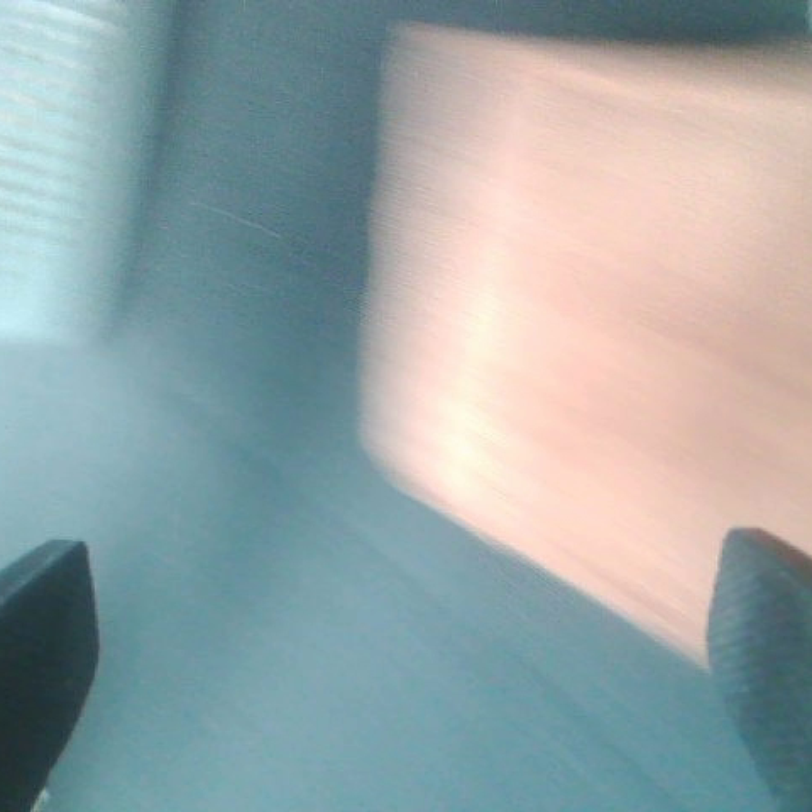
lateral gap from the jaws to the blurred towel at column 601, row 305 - right by 2.3 inches
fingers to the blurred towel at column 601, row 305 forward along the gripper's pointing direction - 4.8 inches
